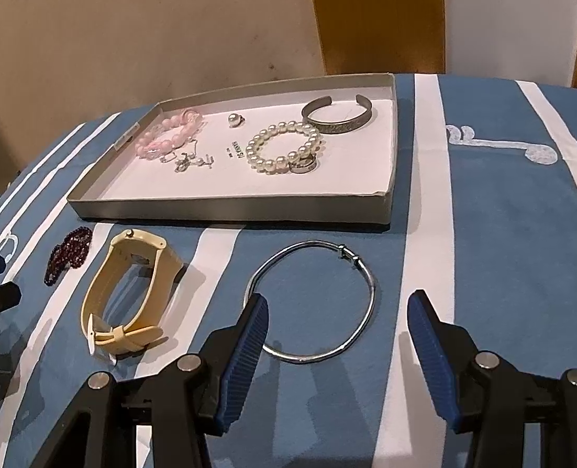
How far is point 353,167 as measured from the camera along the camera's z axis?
23.6 cm

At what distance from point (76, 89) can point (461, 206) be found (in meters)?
0.776

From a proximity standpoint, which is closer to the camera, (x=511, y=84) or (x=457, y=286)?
(x=457, y=286)

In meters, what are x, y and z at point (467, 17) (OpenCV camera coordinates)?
(0.210, -0.269, 0.287)

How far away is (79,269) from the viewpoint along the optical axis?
234 mm

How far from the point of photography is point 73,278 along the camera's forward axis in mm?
229

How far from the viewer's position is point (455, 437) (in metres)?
0.101

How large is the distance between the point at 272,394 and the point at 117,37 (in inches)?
24.17

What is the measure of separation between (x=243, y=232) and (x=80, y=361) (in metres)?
0.147

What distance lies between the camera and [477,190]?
19.0cm

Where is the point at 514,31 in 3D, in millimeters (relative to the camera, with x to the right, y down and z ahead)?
(277, -259, 273)

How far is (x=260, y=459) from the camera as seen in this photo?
0.383 feet

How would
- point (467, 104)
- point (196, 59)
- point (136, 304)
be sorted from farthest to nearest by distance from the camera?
point (196, 59)
point (467, 104)
point (136, 304)

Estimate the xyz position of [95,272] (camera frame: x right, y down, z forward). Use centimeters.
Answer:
(-15.7, 3.2, 22.6)

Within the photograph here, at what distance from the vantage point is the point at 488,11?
0.886 feet

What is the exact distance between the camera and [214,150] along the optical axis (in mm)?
302

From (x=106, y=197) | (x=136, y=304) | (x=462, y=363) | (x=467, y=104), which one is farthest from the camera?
(x=106, y=197)

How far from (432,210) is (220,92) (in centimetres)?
28.5

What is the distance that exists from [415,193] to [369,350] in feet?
0.368

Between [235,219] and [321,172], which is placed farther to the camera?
[321,172]

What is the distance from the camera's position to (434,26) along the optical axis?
1.004 ft

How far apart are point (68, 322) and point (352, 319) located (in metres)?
0.206

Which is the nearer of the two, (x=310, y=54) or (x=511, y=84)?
(x=511, y=84)
